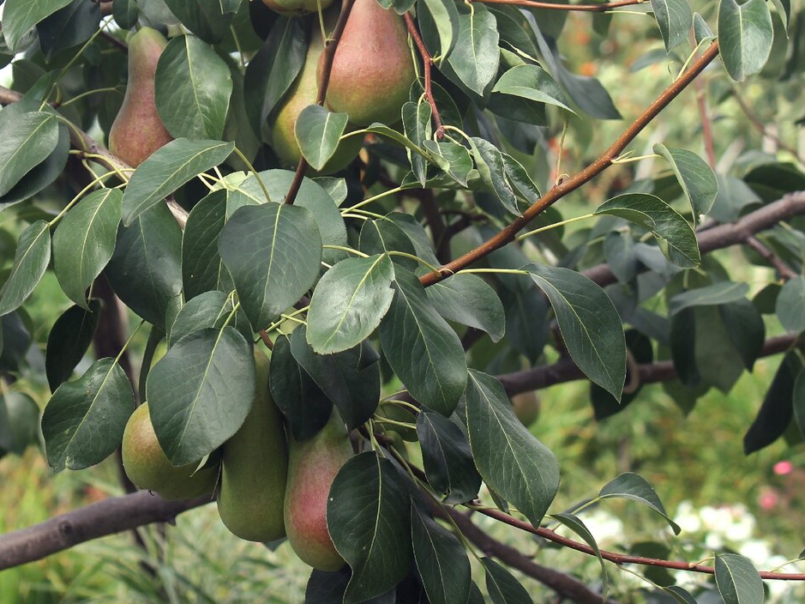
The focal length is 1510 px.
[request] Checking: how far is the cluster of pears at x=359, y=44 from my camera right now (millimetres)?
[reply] 796 millimetres
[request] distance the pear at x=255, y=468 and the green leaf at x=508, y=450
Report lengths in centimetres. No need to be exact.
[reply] 14 centimetres
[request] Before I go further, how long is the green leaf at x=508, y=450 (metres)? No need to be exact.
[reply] 0.08 metres
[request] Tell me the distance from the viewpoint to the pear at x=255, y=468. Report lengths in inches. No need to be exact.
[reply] 31 inches
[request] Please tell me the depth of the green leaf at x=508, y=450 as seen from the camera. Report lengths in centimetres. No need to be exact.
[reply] 74 centimetres
